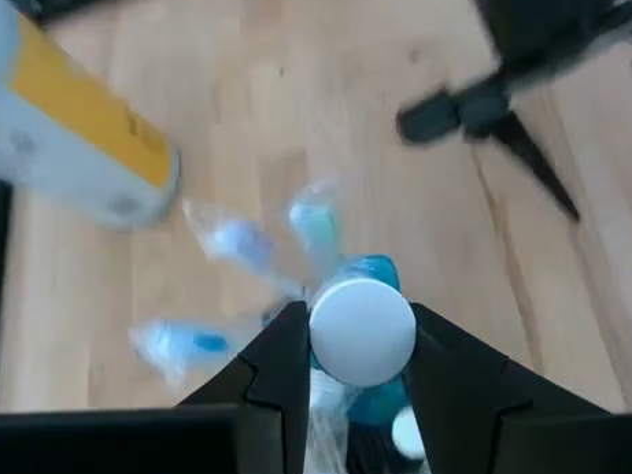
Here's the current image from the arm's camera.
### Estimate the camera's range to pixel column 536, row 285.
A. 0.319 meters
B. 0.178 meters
A.

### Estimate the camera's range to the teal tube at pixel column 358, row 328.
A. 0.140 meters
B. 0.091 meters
B.

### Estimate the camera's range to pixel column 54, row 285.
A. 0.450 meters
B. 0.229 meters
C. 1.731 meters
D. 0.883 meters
A.

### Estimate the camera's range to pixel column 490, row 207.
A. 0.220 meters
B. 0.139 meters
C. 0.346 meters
C.

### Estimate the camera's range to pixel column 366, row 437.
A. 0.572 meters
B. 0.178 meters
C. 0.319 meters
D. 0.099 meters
C.

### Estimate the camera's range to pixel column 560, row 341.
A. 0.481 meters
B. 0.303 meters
B.

